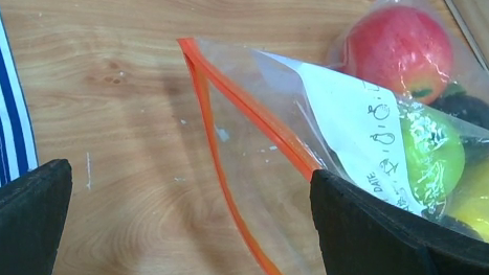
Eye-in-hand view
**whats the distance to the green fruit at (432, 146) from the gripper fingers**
6.4 in.

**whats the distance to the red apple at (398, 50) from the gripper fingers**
8.5 in.

